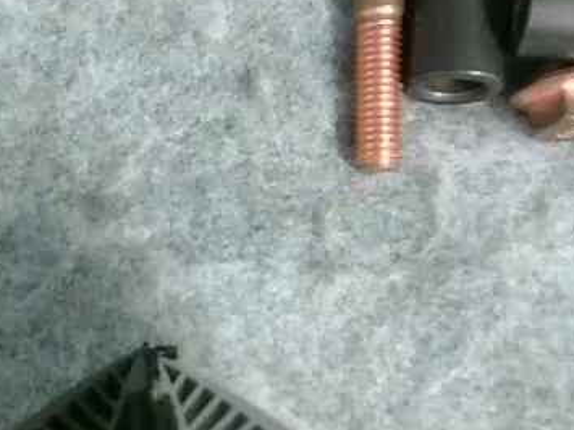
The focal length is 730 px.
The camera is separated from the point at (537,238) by 14.4 cm.
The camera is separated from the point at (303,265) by 13.5 cm.
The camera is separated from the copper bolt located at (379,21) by 13.9 cm.
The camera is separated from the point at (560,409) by 14.0 cm.
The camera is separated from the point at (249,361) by 13.1 cm.
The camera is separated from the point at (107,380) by 11.6 cm.
